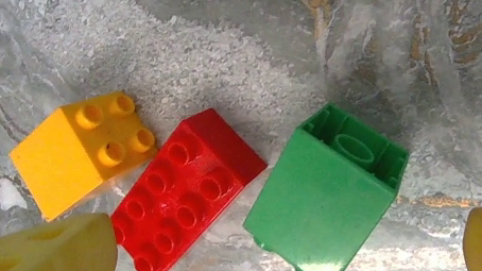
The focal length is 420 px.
> If the green brick near (328, 202) were pushed sideways until it fit snugly against the red brick near (184, 191), which way would it travel in the photo, right or left?
left
> Which side edge, right or left, would the orange-yellow brick near (82, 154) leave the frame through if it took the shortest horizontal path out?
left
> If the robot grabbed the orange-yellow brick near (82, 154) when it meant to grab the red brick near (184, 191), did it err to the right or left?
left
> The green brick near (328, 202) would end up on which side, right or left, if the picture were turned through 180°?
left
